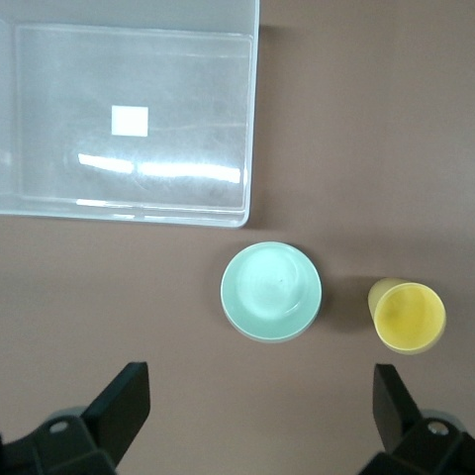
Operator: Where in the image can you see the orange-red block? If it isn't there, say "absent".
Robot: absent
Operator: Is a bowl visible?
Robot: yes
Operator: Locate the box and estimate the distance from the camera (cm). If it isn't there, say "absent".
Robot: (194, 109), 47.3 cm
